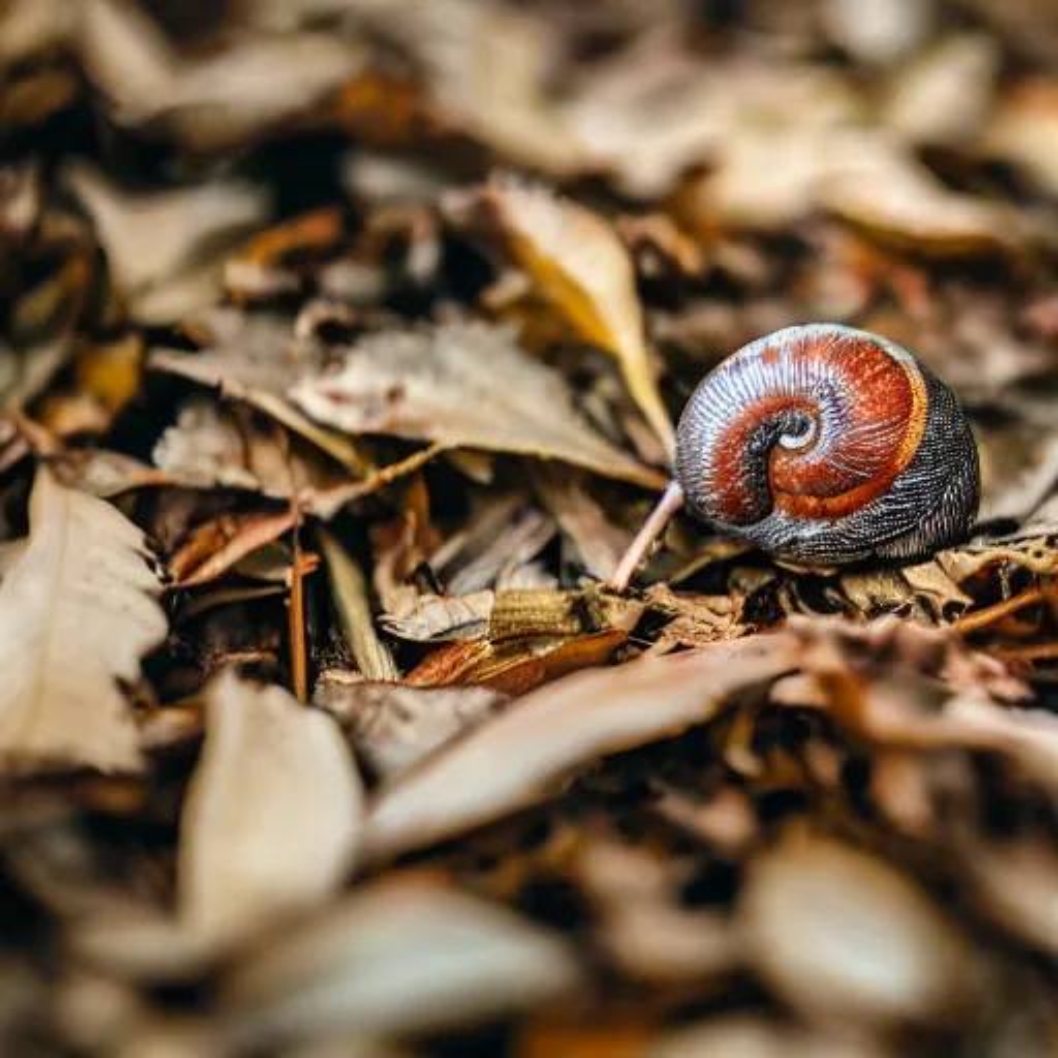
Distance of the dry brown leaf at column 565, row 738 from the lens? Answer in a sentence.
The distance from the camera to the dry brown leaf at column 565, row 738 is 12.5 cm.
